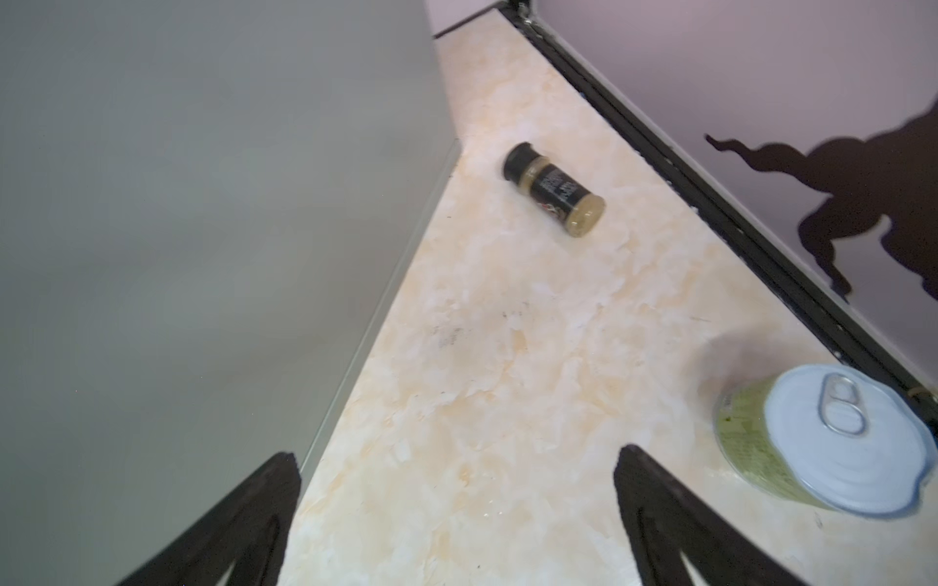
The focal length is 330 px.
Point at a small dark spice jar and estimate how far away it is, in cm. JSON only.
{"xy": [542, 181], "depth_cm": 31.9}
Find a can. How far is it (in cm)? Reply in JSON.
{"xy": [822, 436], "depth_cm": 18.6}
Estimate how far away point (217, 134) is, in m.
0.150
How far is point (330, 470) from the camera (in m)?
0.289
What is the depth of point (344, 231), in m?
0.248
